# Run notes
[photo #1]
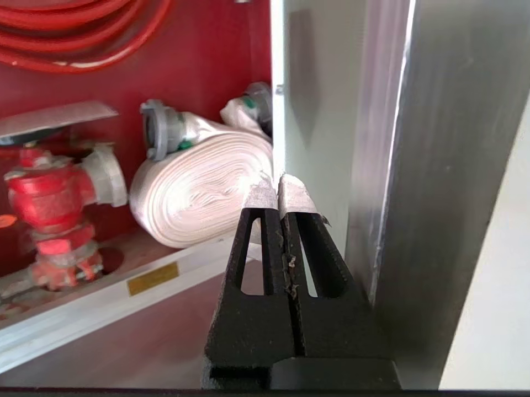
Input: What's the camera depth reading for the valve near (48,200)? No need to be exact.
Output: 20 inches
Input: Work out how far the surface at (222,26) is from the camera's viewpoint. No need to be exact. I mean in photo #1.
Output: 28 inches
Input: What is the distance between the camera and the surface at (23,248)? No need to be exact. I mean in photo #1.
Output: 25 inches
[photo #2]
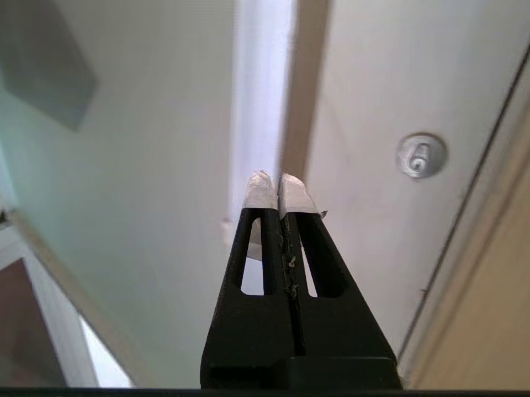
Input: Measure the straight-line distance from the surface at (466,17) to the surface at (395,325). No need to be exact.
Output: 15 inches
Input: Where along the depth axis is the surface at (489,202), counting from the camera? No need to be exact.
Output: 10 inches
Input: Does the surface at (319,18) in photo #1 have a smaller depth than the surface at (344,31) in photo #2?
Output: nope
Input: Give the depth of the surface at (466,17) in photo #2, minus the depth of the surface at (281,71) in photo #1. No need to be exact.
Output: -12 inches
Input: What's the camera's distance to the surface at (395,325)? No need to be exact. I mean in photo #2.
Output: 19 inches
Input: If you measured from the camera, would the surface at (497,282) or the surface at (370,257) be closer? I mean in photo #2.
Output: the surface at (497,282)
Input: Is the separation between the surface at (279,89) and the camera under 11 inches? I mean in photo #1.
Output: nope
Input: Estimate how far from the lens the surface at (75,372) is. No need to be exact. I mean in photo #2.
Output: 35 inches
